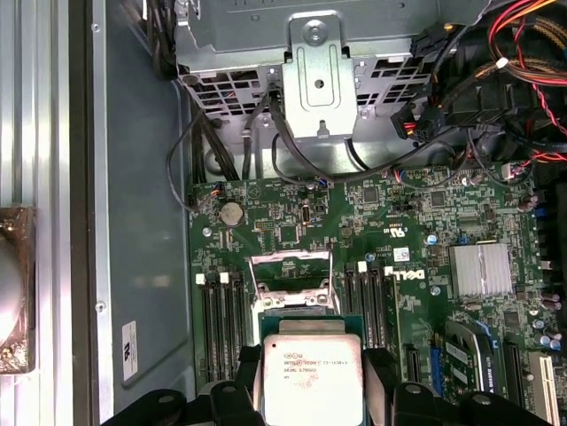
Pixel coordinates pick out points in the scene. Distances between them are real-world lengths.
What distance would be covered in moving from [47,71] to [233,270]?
280 mm

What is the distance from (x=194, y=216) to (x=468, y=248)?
238 millimetres

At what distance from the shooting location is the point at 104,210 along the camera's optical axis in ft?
0.545

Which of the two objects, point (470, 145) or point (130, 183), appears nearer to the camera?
point (130, 183)

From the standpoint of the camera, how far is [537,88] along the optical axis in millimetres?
219

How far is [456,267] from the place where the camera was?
0.289 meters

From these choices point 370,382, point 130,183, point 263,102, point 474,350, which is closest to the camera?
point 370,382

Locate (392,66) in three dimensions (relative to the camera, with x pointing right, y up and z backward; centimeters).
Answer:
(7.9, 11.0, -25.3)

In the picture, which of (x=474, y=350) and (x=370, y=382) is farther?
(x=474, y=350)

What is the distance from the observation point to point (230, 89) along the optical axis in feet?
0.895

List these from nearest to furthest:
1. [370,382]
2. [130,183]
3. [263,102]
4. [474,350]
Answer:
[370,382], [130,183], [474,350], [263,102]

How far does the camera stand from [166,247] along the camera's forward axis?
0.870 feet

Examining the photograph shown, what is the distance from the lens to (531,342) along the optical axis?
29.4 centimetres

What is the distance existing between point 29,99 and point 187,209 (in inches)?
8.51

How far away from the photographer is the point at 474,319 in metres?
0.296

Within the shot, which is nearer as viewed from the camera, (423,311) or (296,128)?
(296,128)

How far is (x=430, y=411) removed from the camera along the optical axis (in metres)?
0.097

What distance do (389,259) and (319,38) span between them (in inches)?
7.25

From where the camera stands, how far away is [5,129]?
1.142ft

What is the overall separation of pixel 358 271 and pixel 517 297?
137mm

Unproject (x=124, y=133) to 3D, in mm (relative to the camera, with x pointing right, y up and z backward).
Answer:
(-89, 47, -196)

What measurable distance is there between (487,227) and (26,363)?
43.9 centimetres

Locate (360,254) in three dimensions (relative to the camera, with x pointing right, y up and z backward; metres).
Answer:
(0.066, -0.031, -0.305)
